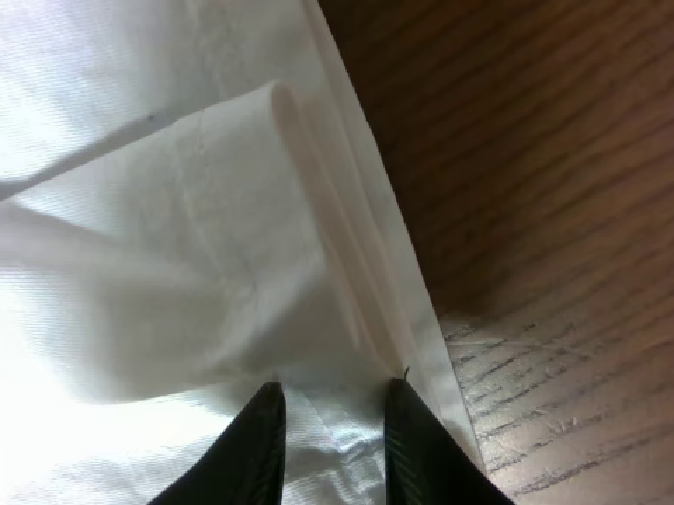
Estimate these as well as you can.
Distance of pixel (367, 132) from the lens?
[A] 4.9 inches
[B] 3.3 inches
[B]
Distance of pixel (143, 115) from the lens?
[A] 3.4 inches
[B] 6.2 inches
[A]
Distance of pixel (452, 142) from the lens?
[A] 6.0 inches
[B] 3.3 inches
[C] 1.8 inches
[B]
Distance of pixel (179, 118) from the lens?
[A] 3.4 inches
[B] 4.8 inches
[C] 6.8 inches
[A]
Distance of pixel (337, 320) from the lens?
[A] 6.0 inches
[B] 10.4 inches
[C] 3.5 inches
[C]
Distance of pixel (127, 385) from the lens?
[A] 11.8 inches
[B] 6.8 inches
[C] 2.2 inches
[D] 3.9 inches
[D]
